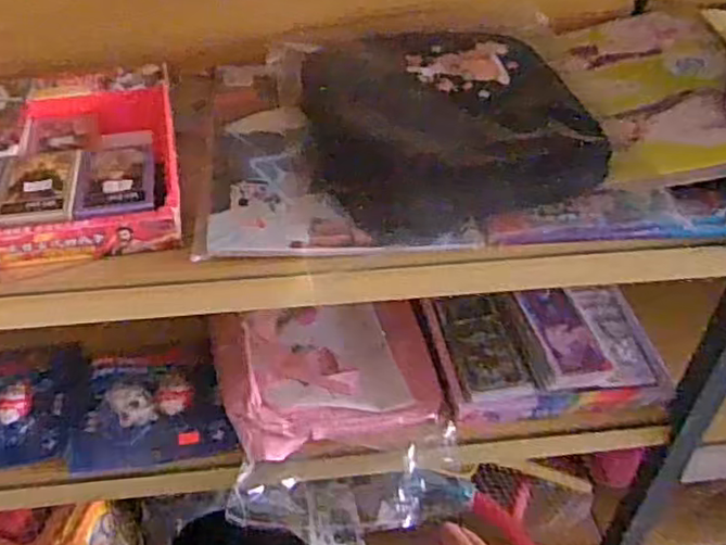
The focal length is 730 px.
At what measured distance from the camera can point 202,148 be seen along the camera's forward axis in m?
0.636

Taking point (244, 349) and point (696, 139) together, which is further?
point (244, 349)

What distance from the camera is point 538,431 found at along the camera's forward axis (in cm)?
76.3

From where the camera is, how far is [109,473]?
2.304ft

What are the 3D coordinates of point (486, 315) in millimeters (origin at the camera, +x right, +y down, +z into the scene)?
(131, 46, 800)

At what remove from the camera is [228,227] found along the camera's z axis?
0.560 m

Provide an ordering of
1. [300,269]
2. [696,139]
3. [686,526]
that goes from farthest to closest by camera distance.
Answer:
[686,526] > [696,139] > [300,269]

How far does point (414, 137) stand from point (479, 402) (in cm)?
27.5

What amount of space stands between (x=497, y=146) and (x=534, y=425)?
305 mm

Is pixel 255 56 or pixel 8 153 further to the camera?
pixel 255 56

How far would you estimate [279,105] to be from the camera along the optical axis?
2.184ft

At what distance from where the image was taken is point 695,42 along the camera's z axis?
71.0 cm

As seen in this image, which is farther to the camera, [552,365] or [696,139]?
[552,365]

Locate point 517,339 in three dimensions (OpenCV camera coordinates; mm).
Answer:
(157, 68, 772)

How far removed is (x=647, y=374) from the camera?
2.529ft

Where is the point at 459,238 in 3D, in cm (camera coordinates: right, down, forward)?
(7.4, -2.7, 57.6)

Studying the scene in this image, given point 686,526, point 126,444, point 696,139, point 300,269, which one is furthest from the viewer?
point 686,526

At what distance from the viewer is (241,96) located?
67.6 cm

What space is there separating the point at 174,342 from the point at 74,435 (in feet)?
0.460

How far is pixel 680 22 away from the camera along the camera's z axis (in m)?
0.747

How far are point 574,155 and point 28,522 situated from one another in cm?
73.7

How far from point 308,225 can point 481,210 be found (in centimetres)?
13.6

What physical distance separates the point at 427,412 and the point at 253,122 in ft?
1.090
